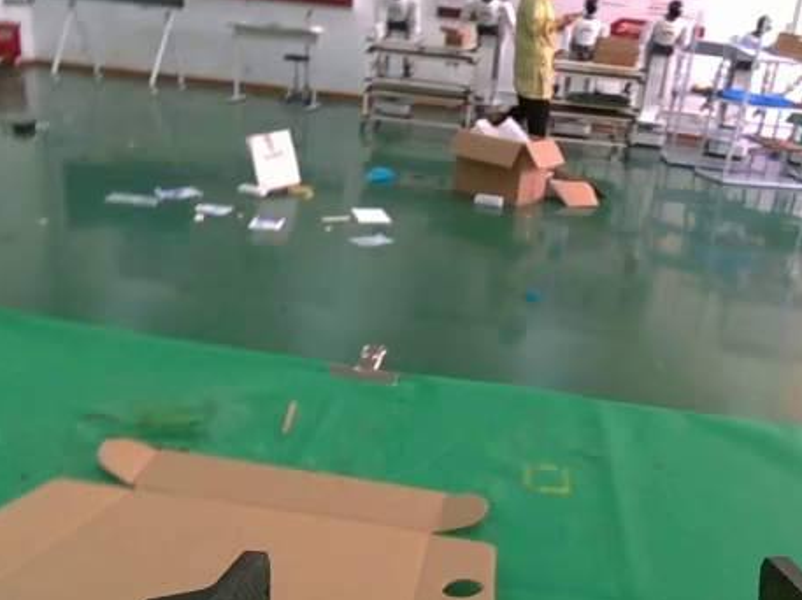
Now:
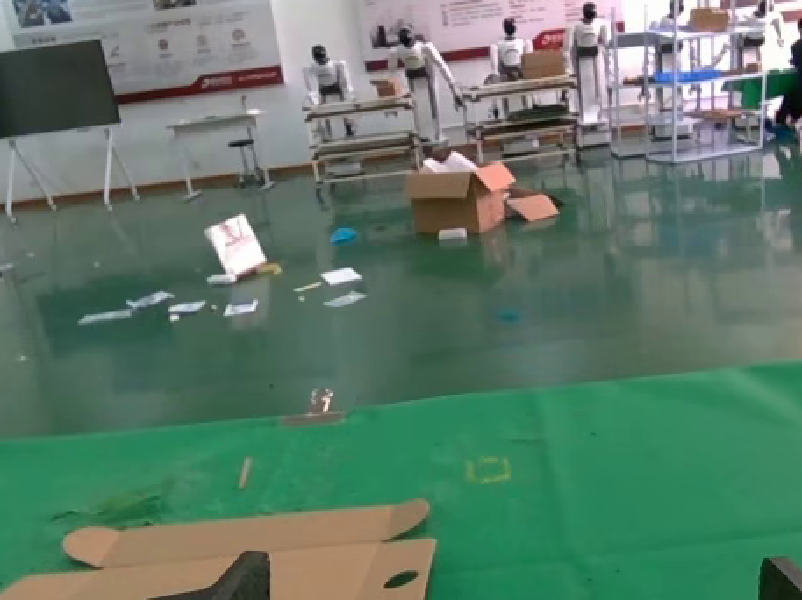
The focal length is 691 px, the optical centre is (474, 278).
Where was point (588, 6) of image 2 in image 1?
[675, 3]
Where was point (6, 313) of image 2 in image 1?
[33, 171]
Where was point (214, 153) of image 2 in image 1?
[268, 61]
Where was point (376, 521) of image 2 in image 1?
[428, 508]
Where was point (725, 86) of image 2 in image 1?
[791, 118]
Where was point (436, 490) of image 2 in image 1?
[491, 487]
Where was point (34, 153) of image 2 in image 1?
[91, 18]
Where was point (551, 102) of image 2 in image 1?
[614, 92]
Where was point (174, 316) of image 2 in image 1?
[199, 216]
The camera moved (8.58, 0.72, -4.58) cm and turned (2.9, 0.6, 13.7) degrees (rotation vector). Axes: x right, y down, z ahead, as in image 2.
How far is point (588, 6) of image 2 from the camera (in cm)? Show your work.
Match in image 1: (675, 3)
Lens distortion: small
Without the rotation = (675, 3) rotated by (-2.9, -0.6, -13.7) degrees = (598, 5)
Disparity in x = 598 - 588 = 10 px
Pixels from centre = 598 - 474 = 124 px
Depth = (focal length · move right - pixels from centre · move ahead) / disparity = (691 · 8.58 - 124 · (-4.58)) / 10 = (5928.78 - (-567.92)) / 10 = 6496.7 / 10 = 649.7 cm
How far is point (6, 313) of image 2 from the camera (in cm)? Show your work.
Match in image 1: (33, 171)
Lens distortion: small
Without the rotation = (33, 171) rotated by (-2.9, -0.6, -13.7) degrees = (15, 314)
Disparity in x = 15 - 6 = 9 px, too small to triangulate
Estimated depth ≈ 404.2 cm
